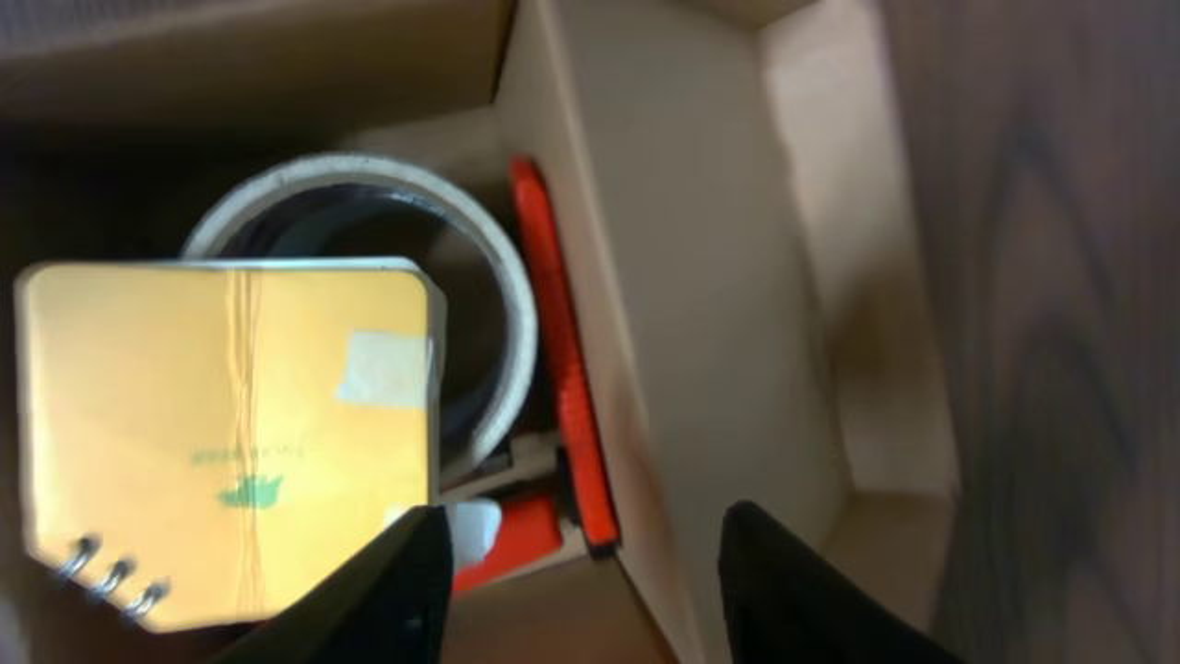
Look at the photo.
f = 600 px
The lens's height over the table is 0.231m.
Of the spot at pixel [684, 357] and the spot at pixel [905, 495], the spot at pixel [905, 495] is lower.
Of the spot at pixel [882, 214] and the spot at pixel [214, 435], the spot at pixel [214, 435] is higher.
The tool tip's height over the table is 0.142m.
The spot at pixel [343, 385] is 0.090m above the table.
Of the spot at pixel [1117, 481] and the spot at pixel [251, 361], the spot at pixel [251, 361] is higher.
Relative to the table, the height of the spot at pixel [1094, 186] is 0.000m.
